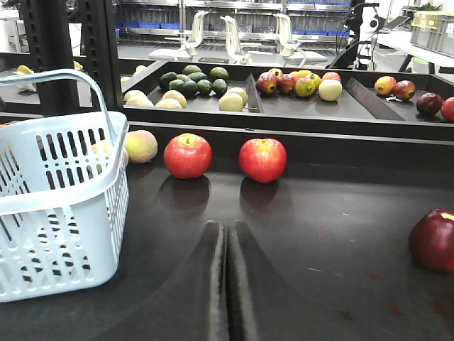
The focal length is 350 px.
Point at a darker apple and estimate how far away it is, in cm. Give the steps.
Pixel: (433, 241)
Edges: (431, 210), (431, 271)
Apparent size = 271 - 210 = 61 px
Actual size: about 8.3 cm
Distance from the camera = focal length * actual size / apparent size = 350 * 8.3 / 61 = 47.6 cm
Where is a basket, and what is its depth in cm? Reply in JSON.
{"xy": [60, 206], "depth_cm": 34.9}
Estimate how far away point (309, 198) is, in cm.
68.2
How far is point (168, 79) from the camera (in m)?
1.340
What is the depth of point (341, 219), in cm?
62.0
